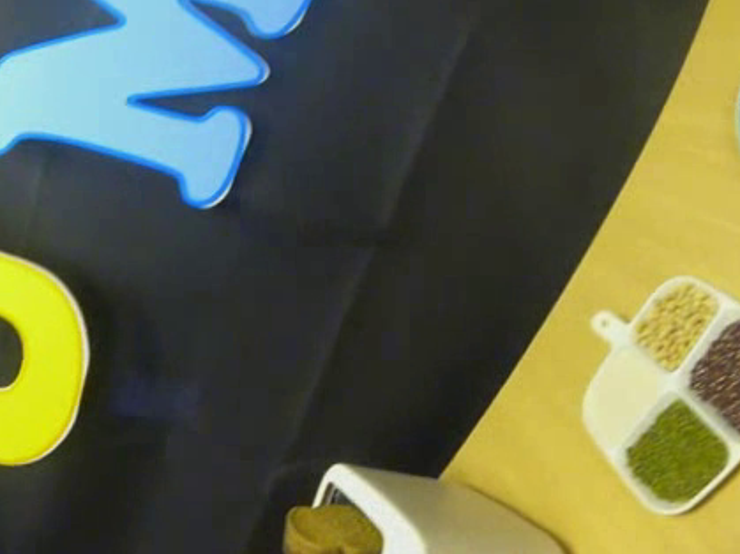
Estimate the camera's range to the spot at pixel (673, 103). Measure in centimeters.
About 50.1 cm.

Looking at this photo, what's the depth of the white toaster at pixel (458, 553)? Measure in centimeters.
About 33.5 cm.

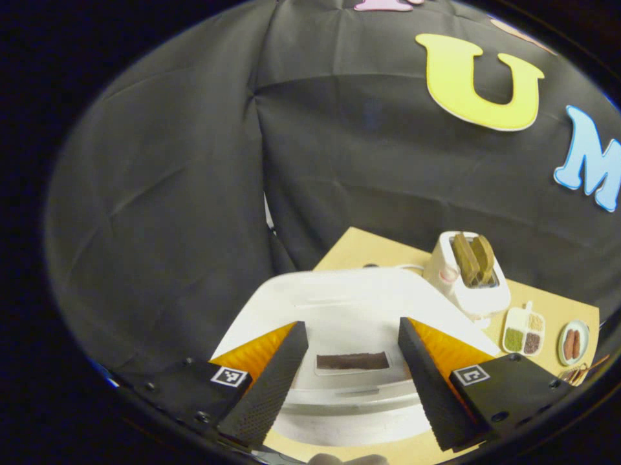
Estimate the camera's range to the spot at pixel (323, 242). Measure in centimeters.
About 69.6 cm.

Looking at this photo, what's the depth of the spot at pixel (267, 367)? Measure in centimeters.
About 8.7 cm.

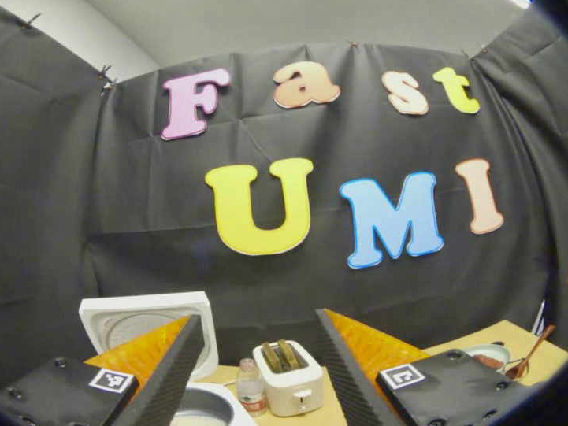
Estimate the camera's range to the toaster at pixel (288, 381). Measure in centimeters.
About 44.3 cm.

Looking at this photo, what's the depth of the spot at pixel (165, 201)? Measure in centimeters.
About 83.5 cm.

